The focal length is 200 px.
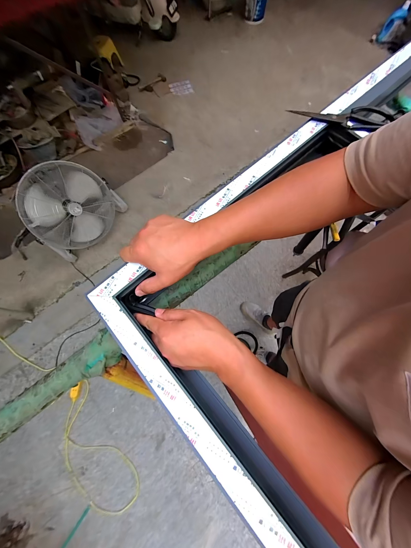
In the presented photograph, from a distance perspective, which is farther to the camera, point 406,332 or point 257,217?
point 257,217

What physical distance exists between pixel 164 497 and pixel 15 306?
1600mm

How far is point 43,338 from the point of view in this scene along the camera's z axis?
58.95 inches

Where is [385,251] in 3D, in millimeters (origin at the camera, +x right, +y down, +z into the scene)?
(217, -27, 247)

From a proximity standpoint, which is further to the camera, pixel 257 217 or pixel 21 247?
pixel 21 247

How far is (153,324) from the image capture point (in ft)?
1.074

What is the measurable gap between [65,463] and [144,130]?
2.786 meters

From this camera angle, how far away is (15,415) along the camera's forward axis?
1.214 ft

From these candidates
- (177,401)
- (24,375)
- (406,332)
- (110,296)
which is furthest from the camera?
(24,375)

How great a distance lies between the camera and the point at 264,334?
4.719 feet

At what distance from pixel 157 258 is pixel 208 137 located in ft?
7.138

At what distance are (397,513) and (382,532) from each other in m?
0.024

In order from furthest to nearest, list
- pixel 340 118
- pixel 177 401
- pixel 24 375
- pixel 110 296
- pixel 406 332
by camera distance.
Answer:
pixel 24 375, pixel 340 118, pixel 110 296, pixel 177 401, pixel 406 332

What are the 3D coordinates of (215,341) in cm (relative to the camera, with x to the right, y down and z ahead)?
(1.5, 9.7, 29.3)

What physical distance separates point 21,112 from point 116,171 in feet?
2.754

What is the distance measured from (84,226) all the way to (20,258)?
2.315 feet

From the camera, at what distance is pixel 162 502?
3.761ft

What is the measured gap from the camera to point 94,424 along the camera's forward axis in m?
1.307

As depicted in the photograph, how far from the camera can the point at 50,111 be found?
6.135ft

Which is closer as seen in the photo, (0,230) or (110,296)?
(110,296)

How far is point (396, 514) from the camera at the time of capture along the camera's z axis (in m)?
0.187

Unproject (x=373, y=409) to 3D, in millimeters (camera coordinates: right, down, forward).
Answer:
(179, 145, 218)

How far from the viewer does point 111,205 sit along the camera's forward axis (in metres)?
1.573
